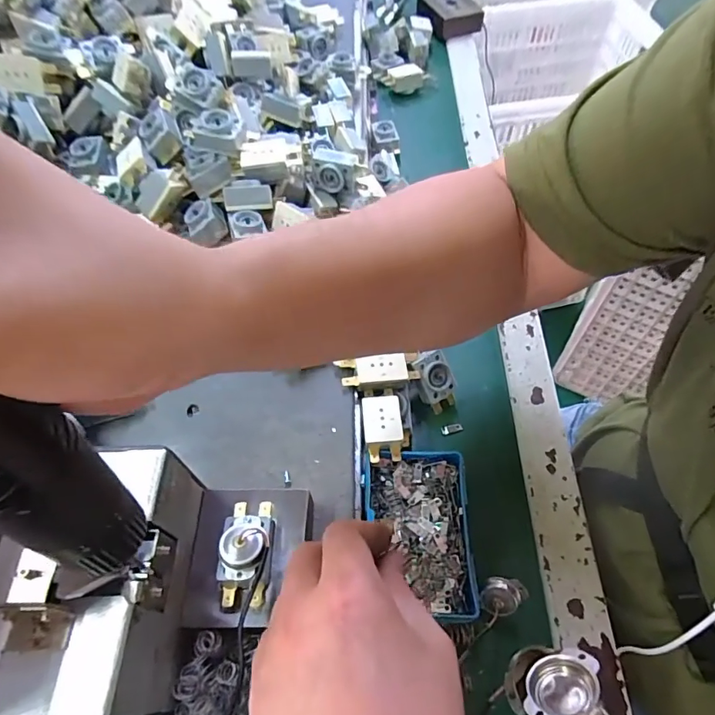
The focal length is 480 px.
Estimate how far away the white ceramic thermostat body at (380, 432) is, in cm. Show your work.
Edges: (383, 394), (393, 461)
Physical size ≈ 5.0 cm
Size in the image = √((393 − 383)² + (461 − 394)²) = 68 px
Depth = focal length × physical size / size in the image = 480 × 5.0 / 68 = 35.3 cm
